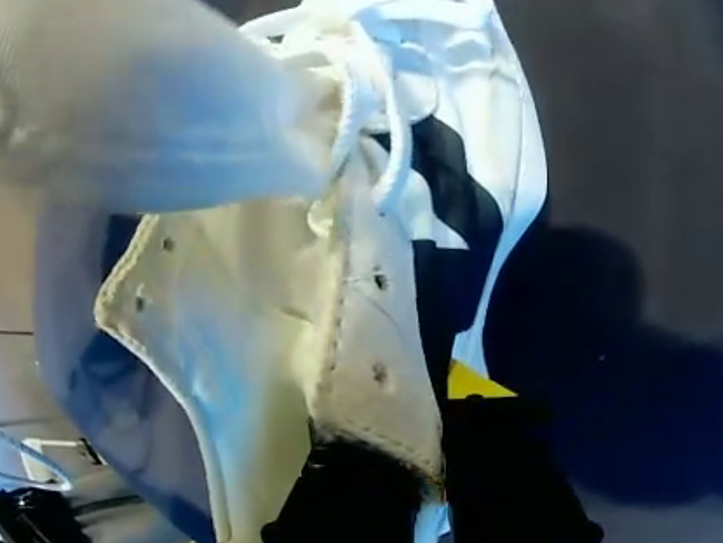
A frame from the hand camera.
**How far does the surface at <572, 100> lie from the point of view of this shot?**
It's 167 millimetres away.

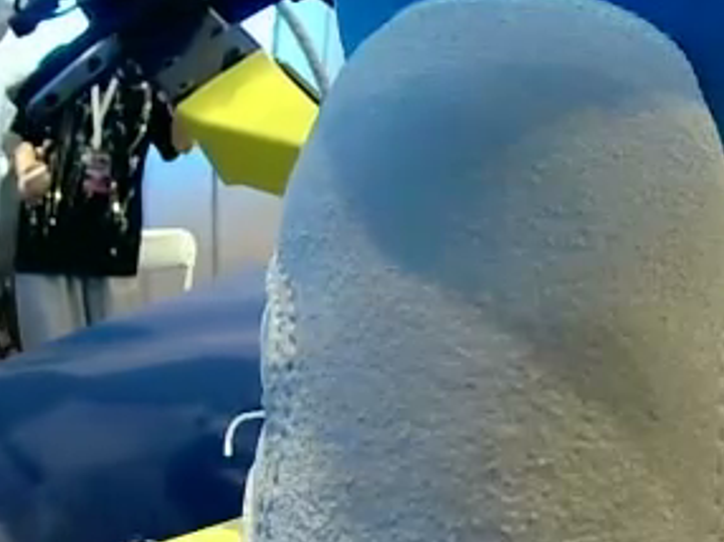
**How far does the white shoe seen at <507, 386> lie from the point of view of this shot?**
It's 51 millimetres away.

